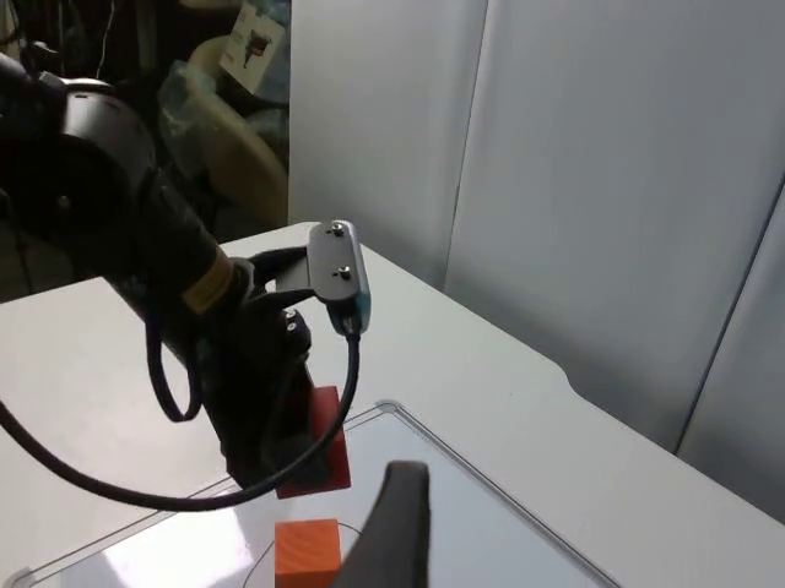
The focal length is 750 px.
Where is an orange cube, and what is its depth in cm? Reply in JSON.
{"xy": [307, 544], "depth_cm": 45.2}
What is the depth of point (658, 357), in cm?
84.9
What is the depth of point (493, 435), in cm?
78.4
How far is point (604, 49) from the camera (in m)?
0.786
